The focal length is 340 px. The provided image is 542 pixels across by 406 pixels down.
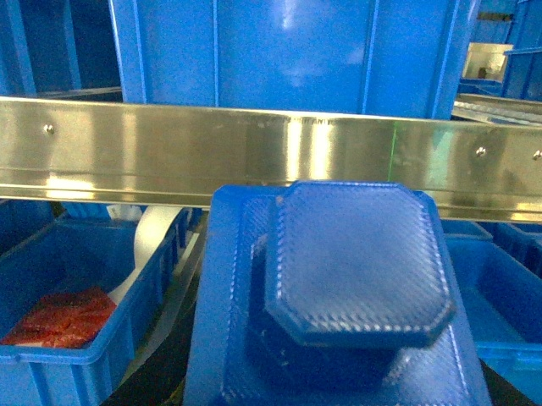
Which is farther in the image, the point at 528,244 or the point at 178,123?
the point at 528,244

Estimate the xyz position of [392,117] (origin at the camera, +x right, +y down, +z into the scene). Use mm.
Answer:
(101, -83, 303)

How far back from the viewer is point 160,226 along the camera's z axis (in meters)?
0.887

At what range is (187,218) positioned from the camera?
114.9 centimetres

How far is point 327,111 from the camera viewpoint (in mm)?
315

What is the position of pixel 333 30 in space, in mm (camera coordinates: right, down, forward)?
(46, -154, 288)

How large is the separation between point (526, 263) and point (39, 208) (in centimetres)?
140.2

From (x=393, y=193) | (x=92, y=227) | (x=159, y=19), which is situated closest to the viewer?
(x=393, y=193)

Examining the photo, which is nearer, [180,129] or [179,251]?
[180,129]

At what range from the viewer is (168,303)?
85.8cm

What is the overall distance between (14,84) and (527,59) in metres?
1.263

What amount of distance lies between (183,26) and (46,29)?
229mm

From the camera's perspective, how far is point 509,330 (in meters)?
0.843

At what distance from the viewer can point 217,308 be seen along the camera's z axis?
61 mm

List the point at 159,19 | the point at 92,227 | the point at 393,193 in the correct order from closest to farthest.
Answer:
the point at 393,193
the point at 159,19
the point at 92,227

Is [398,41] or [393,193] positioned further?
[398,41]

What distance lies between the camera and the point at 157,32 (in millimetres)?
288

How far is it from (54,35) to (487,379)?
1.730 feet

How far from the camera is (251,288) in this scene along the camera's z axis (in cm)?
6.3

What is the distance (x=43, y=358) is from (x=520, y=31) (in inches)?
56.99

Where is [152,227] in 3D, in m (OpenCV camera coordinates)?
(-0.329, 0.042, 0.893)

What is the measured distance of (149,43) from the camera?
0.955 feet

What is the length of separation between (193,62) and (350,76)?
138 mm
